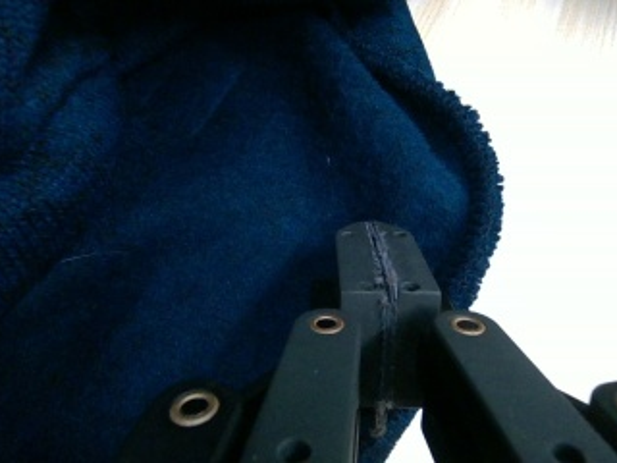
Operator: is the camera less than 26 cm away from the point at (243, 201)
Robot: yes
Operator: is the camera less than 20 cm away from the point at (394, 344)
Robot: yes
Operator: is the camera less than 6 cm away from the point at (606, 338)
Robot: no
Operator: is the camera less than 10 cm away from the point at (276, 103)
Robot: no
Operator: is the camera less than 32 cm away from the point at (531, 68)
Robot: yes
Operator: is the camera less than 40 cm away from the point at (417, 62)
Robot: yes
